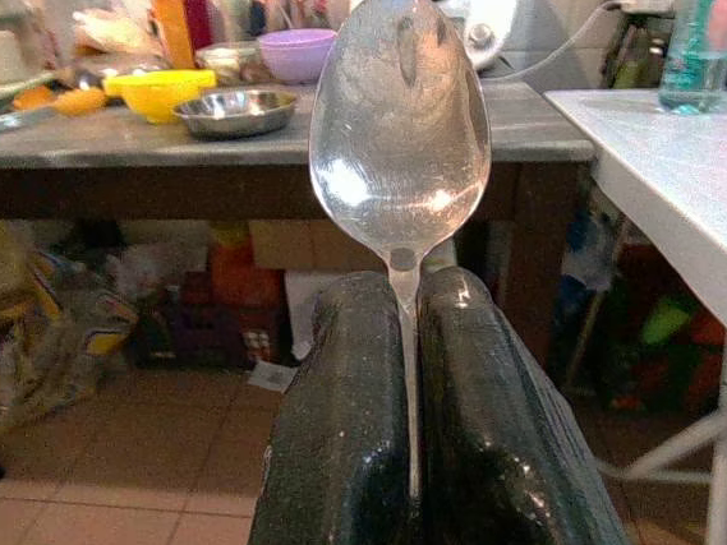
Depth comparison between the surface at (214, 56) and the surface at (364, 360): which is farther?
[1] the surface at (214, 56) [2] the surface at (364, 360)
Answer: 1
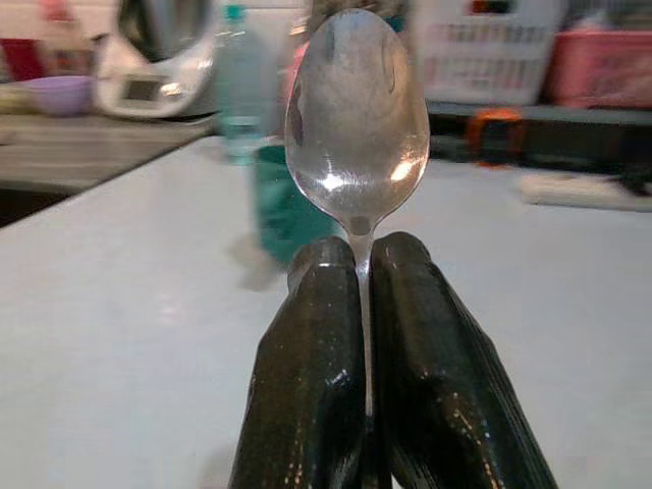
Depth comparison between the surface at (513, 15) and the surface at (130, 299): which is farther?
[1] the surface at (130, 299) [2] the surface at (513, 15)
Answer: 2
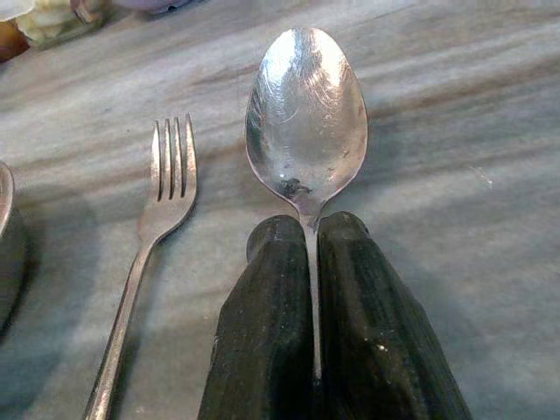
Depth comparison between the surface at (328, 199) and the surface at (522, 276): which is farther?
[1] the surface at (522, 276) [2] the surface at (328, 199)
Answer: 2
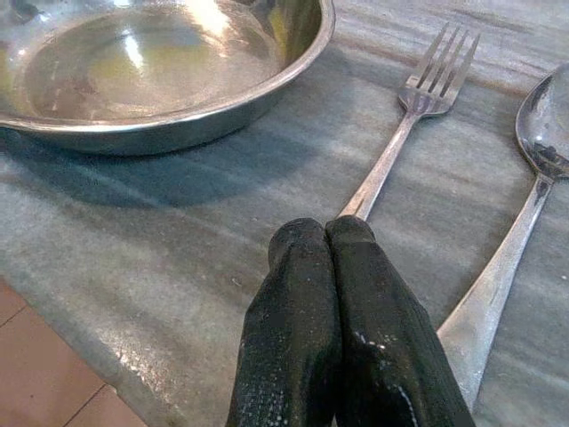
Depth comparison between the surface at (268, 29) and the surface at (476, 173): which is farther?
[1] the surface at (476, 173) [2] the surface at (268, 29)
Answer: 2
